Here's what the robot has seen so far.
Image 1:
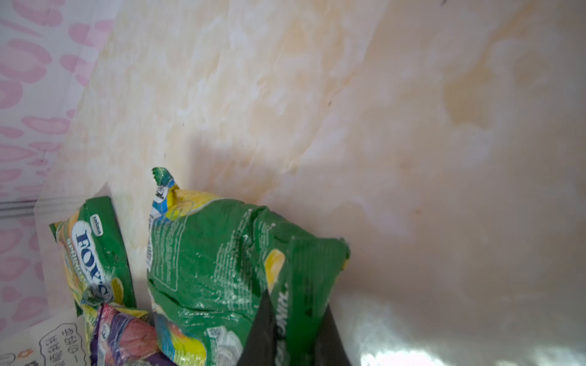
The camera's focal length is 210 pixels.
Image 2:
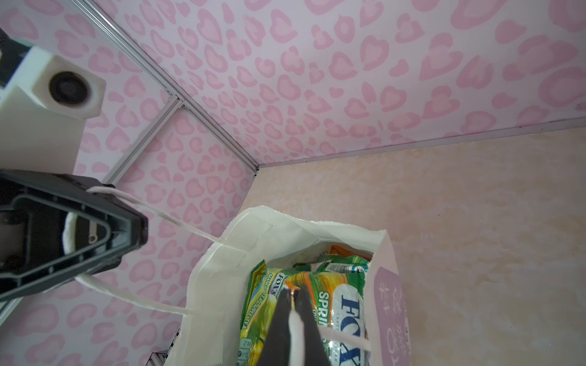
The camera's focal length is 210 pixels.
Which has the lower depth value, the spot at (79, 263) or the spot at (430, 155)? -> The spot at (79, 263), it seems.
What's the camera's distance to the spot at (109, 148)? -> About 613 millimetres.
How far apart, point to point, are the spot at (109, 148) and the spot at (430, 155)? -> It's about 881 millimetres.
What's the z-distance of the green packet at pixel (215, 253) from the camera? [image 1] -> 99 millimetres.
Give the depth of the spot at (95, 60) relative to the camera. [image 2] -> I'd estimate 591 millimetres.
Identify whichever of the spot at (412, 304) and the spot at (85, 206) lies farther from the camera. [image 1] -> The spot at (85, 206) is deeper.
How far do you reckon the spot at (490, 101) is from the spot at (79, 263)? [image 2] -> About 617 millimetres, straight-line.
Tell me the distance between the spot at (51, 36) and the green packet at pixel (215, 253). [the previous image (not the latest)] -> Somewhere around 366 millimetres.
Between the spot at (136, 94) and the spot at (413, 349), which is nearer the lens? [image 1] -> That would be the spot at (413, 349).
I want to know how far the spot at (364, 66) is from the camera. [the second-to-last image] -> I'd say 93 millimetres.
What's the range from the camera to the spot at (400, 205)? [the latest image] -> It's 457 millimetres away.
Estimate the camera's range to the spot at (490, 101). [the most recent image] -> Estimated at 403 millimetres.
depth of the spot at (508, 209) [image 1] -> 71 millimetres.
